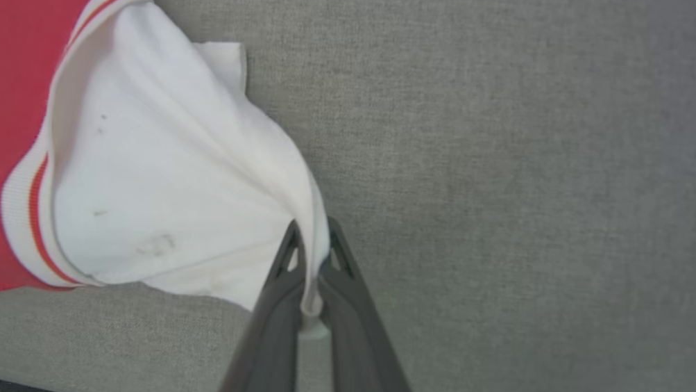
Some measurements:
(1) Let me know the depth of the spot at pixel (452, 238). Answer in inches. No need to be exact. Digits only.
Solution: 6
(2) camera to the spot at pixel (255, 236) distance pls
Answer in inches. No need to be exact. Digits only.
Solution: 5
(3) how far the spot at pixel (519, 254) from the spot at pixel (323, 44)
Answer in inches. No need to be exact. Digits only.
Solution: 5
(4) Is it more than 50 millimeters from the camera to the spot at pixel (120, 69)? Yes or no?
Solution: Yes.
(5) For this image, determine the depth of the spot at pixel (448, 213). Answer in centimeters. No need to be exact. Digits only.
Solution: 15
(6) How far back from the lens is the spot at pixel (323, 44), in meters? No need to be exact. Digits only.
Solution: 0.15
